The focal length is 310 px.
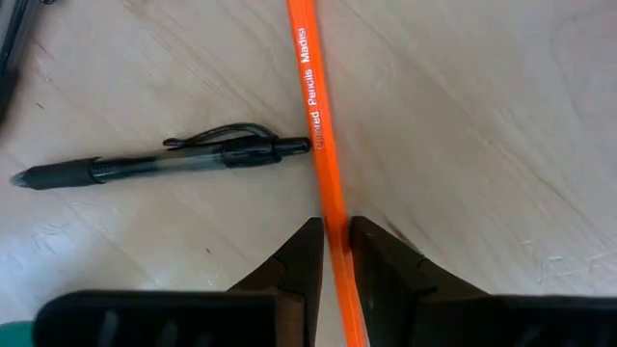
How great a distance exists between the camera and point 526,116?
0.08m

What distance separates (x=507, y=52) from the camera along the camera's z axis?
0.256 feet

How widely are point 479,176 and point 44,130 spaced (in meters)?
0.17

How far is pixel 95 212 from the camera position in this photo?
13.9 centimetres

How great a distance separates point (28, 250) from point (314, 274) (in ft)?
0.59

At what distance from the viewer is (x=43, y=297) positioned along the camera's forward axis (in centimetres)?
17.3

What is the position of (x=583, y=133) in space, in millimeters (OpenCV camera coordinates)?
(70, -11, 79)

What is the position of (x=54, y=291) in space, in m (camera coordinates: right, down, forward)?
(-0.140, 0.062, 0.168)

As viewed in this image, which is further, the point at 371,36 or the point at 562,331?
the point at 371,36

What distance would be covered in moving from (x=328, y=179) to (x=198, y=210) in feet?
0.18

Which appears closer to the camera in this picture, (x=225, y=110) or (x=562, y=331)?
(x=562, y=331)

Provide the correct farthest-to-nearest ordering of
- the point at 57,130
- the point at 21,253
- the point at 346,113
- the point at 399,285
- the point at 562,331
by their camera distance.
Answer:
1. the point at 21,253
2. the point at 57,130
3. the point at 346,113
4. the point at 399,285
5. the point at 562,331

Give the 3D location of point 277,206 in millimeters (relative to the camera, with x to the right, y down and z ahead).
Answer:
(-12, 11, 111)

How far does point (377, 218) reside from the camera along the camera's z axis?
102 millimetres

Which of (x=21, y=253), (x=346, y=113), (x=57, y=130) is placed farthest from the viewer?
(x=21, y=253)

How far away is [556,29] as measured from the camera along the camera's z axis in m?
0.07

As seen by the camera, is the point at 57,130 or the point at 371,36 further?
the point at 57,130

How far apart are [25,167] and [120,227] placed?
54 mm

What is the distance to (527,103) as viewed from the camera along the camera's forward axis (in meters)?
0.08

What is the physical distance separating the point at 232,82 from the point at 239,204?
4.4 centimetres

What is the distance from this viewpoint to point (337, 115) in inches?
3.73

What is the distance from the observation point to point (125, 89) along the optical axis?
0.11 m

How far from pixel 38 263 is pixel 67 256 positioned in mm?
26
